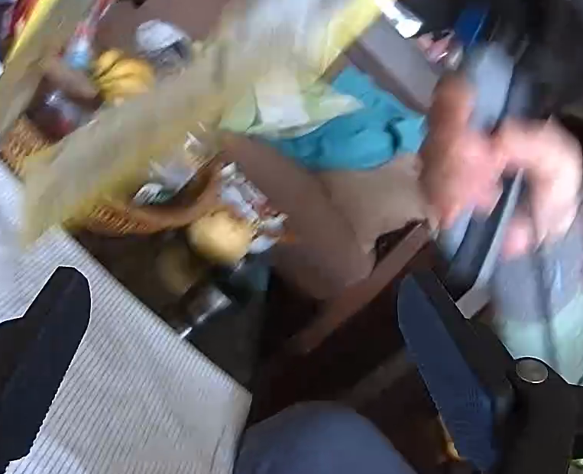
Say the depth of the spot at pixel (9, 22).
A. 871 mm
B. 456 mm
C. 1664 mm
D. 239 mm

B. 456 mm

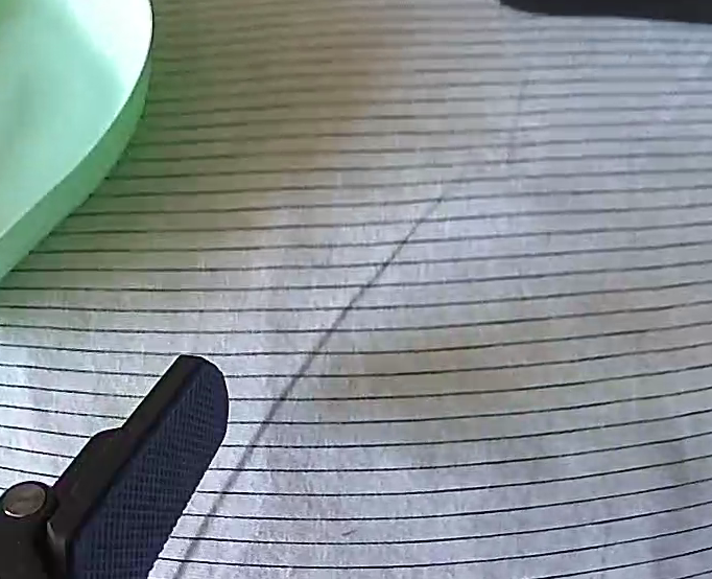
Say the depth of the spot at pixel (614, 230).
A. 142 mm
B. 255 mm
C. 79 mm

A. 142 mm

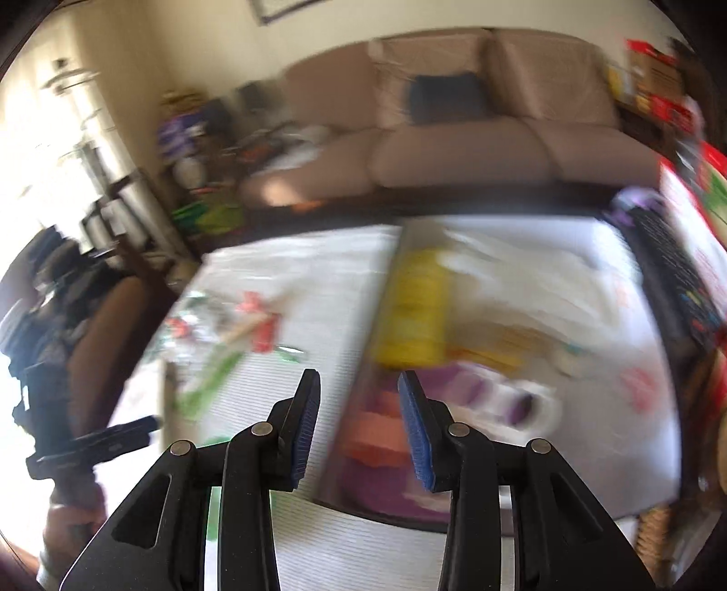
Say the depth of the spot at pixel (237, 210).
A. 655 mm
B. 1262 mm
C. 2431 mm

B. 1262 mm

